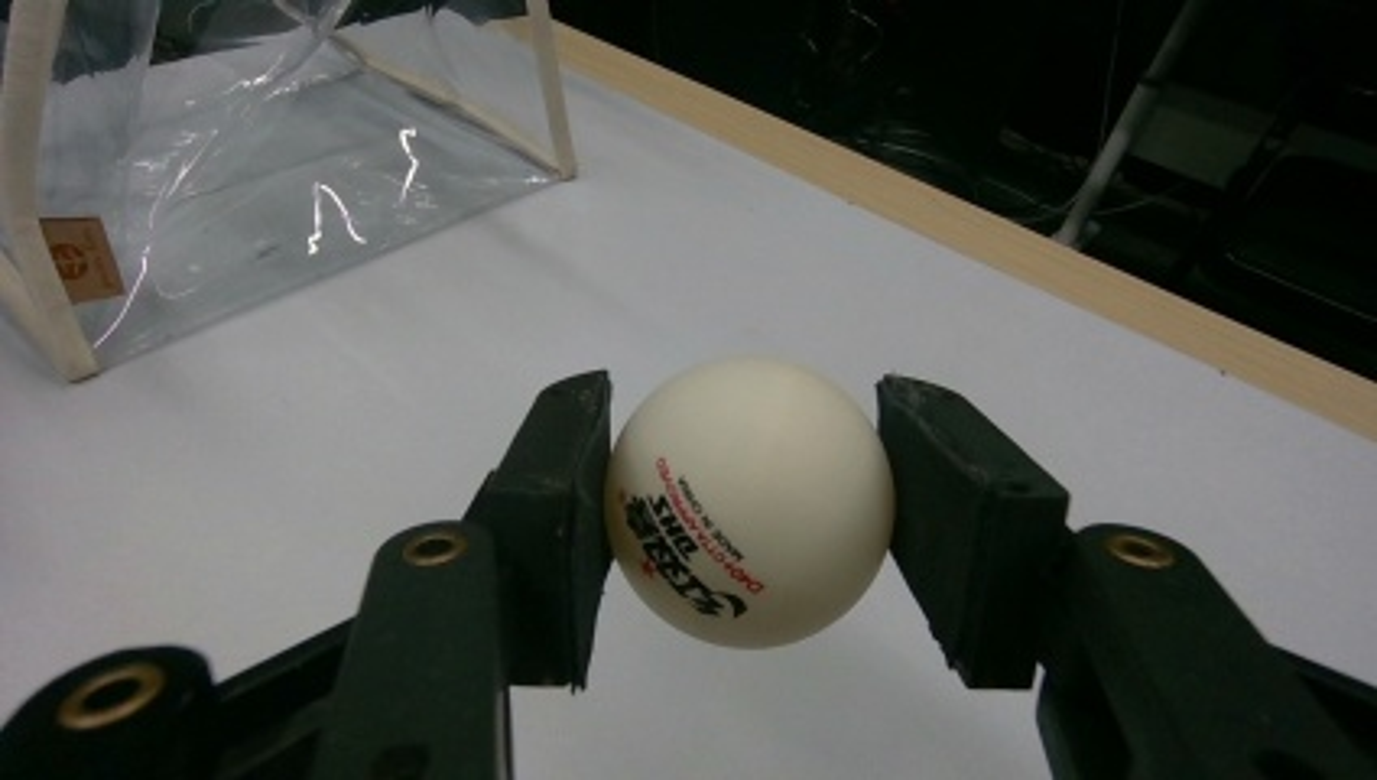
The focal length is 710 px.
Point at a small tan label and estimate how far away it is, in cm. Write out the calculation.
Pixel: (76, 255)
Edges: (70, 220), (97, 300)
Apparent span = sqrt((97 - 70)**2 + (300 - 220)**2) = 84 px
Physical span ~ 3.0 cm
Depth = focal length * physical span / apparent span = 710 * 3.0 / 84 = 25.4 cm
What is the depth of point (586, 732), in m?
0.19
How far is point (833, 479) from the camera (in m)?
0.08
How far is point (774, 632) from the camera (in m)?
0.09
